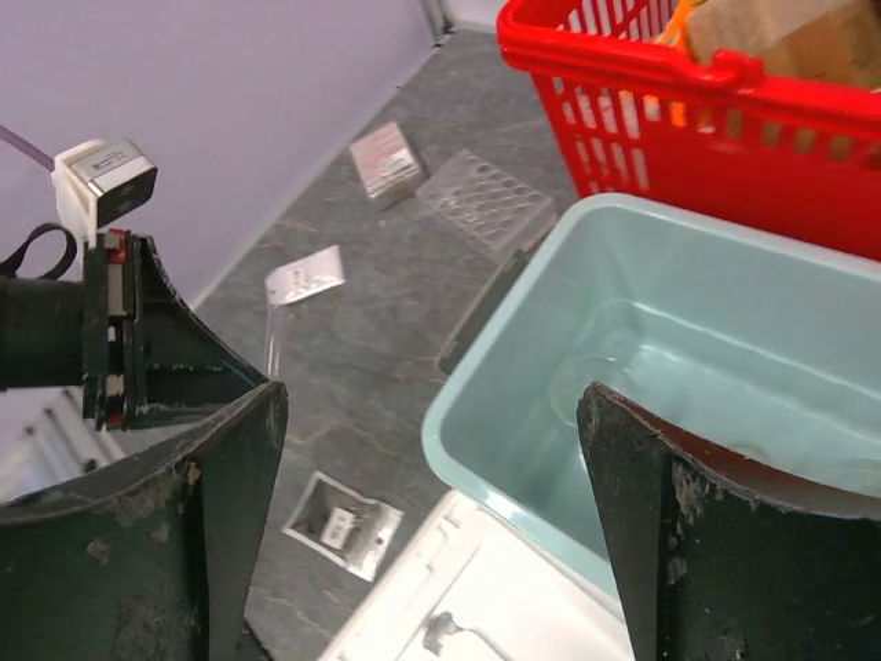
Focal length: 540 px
[INFO] axial distance tip to the barcode label near (340,522): 8.6 centimeters
[INFO] distance from fingertips to the red basket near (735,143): 24.4 centimeters
[INFO] side shift to align with the barcode label near (340,522): 8.0 centimeters to the left
